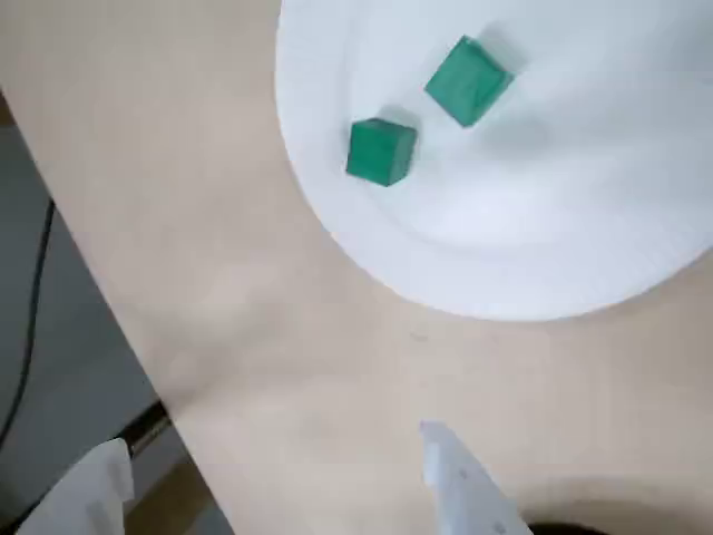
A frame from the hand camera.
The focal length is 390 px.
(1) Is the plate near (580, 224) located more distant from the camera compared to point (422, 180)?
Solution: no
